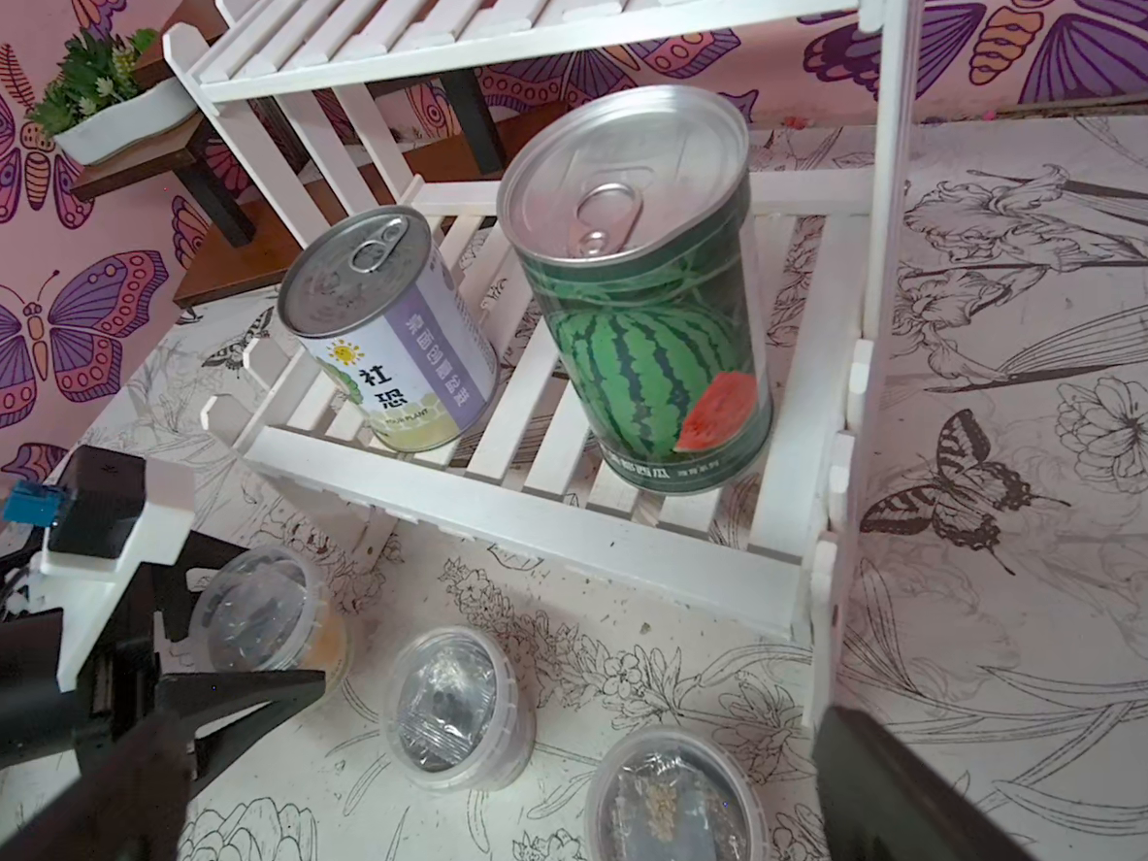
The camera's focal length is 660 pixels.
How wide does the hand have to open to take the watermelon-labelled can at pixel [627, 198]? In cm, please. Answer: 6.2 centimetres.
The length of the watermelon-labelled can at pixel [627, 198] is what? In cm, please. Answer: 13.3 centimetres.
